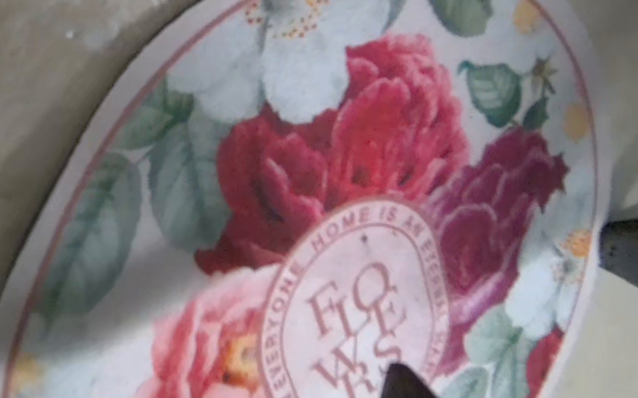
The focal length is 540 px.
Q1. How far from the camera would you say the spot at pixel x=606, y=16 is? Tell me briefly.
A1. It's 0.147 m away.

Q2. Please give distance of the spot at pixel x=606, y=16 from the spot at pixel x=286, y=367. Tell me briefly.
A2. Close to 0.112 m.

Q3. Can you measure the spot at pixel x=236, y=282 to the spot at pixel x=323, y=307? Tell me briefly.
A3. 0.024 m

